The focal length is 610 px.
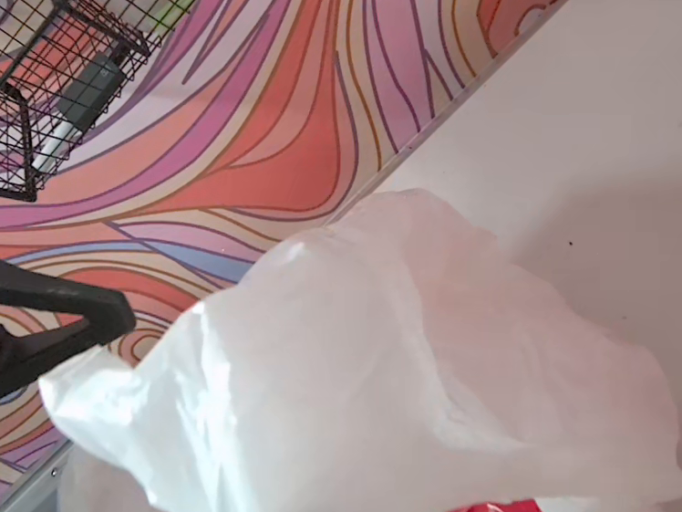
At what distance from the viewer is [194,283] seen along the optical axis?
649 mm

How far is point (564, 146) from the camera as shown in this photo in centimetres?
46.6

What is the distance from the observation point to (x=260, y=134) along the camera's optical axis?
57.2 cm

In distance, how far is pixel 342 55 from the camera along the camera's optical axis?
55.3cm

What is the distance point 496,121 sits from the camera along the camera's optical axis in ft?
1.691

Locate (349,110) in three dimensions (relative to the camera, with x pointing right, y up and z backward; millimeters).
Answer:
(4, 134, -591)

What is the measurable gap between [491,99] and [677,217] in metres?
0.184

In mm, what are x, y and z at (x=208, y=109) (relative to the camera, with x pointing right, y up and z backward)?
(-123, 125, -536)

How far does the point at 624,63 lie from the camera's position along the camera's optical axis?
466mm

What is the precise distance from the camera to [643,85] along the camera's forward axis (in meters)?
0.448

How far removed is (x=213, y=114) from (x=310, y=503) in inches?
19.35

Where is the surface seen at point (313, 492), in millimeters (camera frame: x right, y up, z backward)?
(-5, -30, -89)

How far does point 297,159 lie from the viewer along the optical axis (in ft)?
1.975

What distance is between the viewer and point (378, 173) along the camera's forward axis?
0.645 meters
